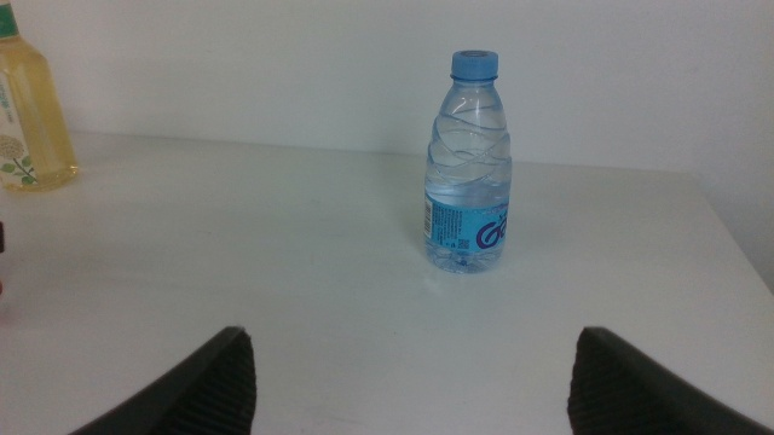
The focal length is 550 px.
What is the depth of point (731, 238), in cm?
48.1
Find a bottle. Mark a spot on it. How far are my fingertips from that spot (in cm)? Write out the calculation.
Where the fingertips would meet: at (417, 363), depth ≈ 11.9 cm
Bottle: at (468, 149), depth ≈ 37.9 cm
Forward = object depth − fingertip depth = 37.9 − 11.9 = 26.0 cm
Right of the fingertips ≈ 5.0 cm
Down from the fingertips ≈ -7.9 cm
Straight-line distance = √(forward² + right² + down²) = √(26.0² + 5.0² + (-7.9)²) = 27.6 cm
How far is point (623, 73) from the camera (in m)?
0.56
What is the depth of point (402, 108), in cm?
62.4
